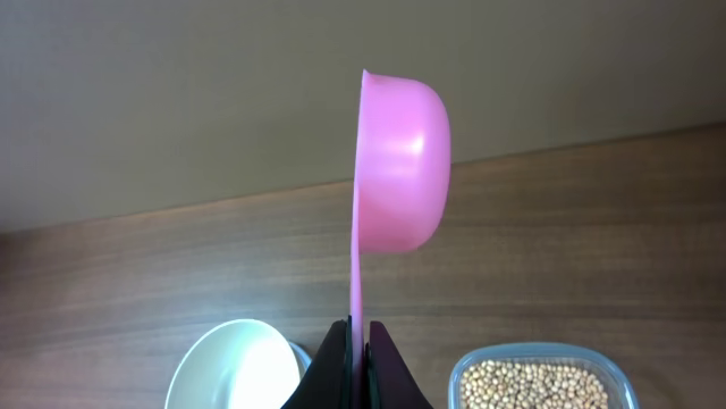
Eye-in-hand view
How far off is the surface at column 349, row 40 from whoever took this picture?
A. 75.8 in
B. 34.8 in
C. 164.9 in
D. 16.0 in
D
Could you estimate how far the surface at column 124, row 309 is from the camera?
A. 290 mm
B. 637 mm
B
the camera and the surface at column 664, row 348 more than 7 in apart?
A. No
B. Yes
B
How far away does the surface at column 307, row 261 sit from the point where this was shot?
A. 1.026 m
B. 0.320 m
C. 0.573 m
C
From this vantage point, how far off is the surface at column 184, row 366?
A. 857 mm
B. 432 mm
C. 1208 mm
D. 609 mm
B
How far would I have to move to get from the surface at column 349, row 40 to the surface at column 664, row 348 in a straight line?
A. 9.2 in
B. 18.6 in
B
